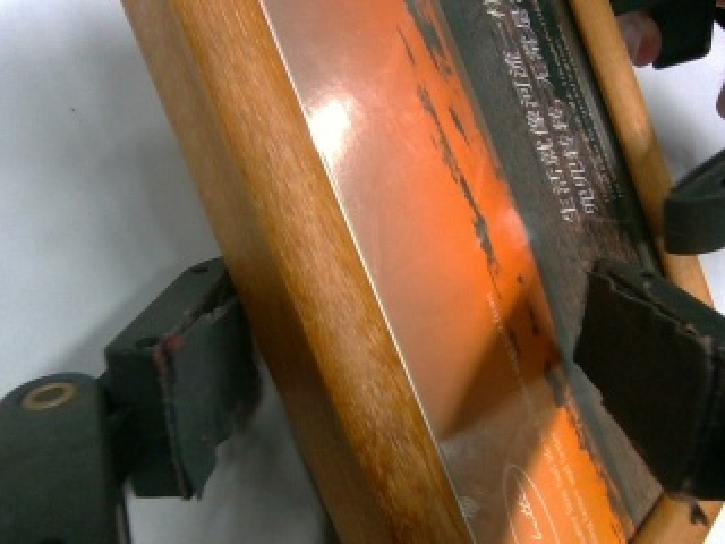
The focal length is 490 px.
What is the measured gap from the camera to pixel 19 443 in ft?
0.186

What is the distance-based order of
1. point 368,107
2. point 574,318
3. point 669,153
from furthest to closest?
point 669,153 → point 574,318 → point 368,107

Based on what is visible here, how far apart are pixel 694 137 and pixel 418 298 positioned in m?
0.242

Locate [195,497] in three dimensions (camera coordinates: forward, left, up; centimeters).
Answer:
(7.7, 2.6, -3.5)

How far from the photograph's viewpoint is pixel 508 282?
9.7 cm

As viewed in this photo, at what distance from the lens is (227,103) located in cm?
6.7

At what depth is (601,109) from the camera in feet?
0.475

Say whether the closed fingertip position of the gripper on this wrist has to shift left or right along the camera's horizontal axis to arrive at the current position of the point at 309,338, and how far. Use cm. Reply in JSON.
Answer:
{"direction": "left", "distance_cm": 1.9}

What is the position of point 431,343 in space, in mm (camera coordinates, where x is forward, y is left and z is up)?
(83, -12, -12)

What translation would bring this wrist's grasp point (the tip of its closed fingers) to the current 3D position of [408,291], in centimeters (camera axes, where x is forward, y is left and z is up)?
(-2.9, 0.4, -0.1)

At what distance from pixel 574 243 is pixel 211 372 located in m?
0.088

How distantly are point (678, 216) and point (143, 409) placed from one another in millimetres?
101

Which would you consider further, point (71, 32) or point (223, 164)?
point (71, 32)

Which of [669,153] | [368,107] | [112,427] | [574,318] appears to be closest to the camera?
[112,427]

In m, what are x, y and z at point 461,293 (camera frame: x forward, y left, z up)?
(0.089, -0.018, -0.004)

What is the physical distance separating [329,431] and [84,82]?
100 millimetres

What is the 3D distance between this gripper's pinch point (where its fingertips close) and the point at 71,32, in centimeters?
10.1

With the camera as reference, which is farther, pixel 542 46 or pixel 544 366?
pixel 542 46

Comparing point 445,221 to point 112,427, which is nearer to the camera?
point 112,427

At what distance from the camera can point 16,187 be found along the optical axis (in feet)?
0.324

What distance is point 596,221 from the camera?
0.125m

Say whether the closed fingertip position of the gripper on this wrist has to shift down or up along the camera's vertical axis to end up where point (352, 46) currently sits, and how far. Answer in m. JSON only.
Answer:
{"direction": "up", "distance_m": 0.041}

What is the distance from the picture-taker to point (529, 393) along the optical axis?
3.69 inches

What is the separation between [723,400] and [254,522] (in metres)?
0.083

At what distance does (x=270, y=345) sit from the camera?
75mm

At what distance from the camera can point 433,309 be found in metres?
0.085
